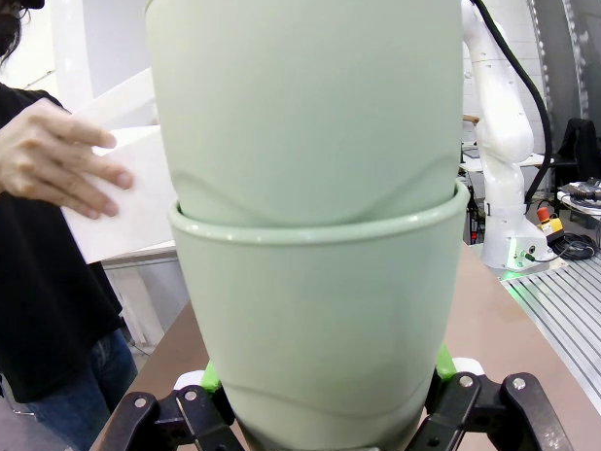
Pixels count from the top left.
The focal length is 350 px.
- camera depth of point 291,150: 6 cm.
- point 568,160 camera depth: 218 cm.
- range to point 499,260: 83 cm.
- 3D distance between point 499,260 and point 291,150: 94 cm.
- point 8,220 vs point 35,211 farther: Point 35,211.
